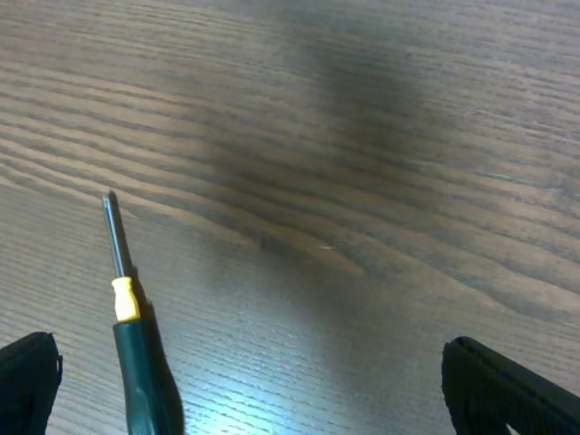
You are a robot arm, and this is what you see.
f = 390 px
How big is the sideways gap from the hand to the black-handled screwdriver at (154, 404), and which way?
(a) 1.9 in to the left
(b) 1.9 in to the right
a
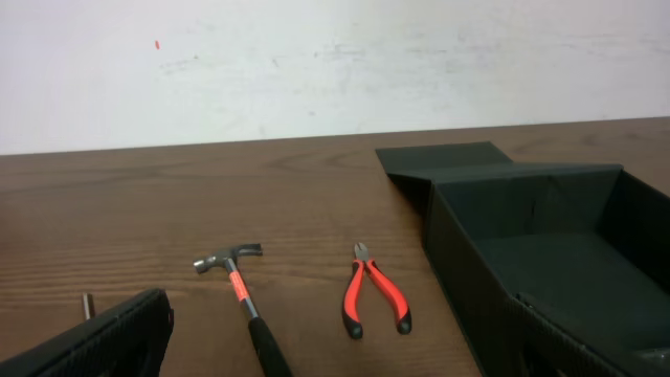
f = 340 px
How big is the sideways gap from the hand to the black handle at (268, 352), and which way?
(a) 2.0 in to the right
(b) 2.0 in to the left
b
